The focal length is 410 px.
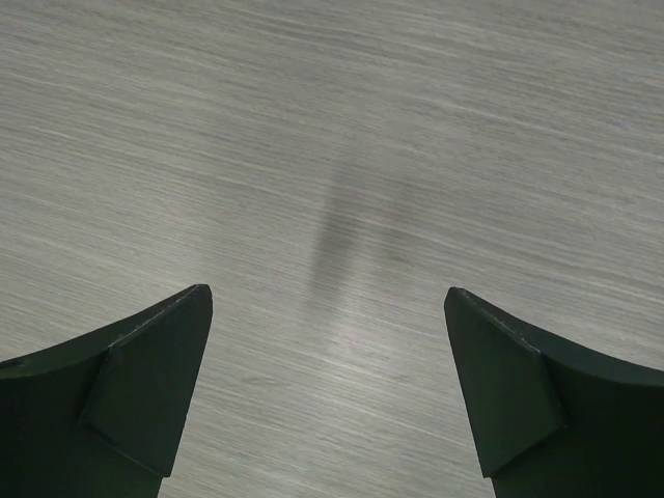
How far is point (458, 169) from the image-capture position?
0.901 ft

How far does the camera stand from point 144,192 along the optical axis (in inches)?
11.87

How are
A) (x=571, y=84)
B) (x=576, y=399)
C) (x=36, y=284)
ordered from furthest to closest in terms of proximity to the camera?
(x=36, y=284), (x=571, y=84), (x=576, y=399)

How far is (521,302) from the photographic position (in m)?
0.275

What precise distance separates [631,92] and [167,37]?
1.047 feet

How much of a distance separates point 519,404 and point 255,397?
0.802ft

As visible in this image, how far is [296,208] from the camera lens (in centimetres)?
28.9

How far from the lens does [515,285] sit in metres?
0.275

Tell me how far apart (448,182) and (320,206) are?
0.295 feet

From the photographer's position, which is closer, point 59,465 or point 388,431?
point 59,465

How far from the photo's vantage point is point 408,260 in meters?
0.282

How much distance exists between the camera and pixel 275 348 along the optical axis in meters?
0.297

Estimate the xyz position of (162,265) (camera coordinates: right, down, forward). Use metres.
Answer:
(-0.128, 0.012, 0.303)

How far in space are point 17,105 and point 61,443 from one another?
1.121 feet

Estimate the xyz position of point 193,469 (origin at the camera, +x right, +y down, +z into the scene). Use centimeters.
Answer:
(-10.8, 17.1, 31.1)

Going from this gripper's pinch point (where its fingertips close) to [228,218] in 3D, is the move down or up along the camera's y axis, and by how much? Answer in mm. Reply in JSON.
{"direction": "up", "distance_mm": 40}

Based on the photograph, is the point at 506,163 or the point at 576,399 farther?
the point at 506,163

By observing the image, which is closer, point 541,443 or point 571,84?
point 541,443

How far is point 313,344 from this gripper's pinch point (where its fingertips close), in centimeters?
15.4

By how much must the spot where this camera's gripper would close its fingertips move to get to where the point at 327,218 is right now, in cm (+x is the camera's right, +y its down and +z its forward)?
(-0.2, -3.9, 13.8)

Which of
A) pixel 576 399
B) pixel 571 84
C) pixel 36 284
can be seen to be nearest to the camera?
pixel 576 399

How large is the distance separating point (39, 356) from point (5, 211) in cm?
31.1

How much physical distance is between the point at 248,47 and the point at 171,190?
0.383ft

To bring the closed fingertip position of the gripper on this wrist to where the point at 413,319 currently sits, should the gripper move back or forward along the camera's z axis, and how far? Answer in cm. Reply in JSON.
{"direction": "forward", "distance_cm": 13.5}

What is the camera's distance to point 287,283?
293mm

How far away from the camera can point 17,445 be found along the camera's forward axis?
0.203 feet

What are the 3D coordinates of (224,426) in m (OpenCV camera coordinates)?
(-0.082, 0.135, 0.306)
